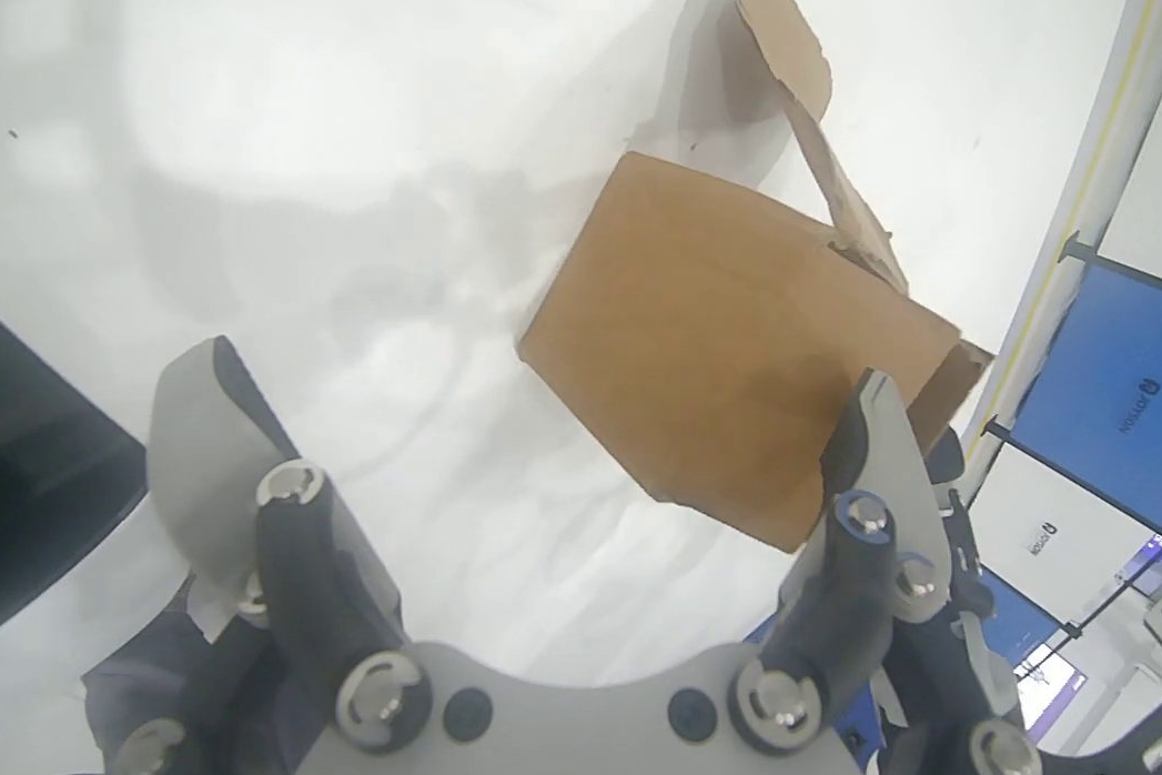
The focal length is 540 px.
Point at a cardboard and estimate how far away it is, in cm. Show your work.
Location: (710, 329)
Edge pixels: (617, 167), (966, 393)
Apparent span = sqrt((966 - 617)^2 + (393 - 167)^2) = 416 px
Physical span: about 12.5 cm
Distance from the camera = focal length * physical span / apparent span = 540 * 12.5 / 416 = 16.2 cm
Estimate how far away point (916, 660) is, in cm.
7.9
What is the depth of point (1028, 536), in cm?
366.4
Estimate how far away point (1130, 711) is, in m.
4.347
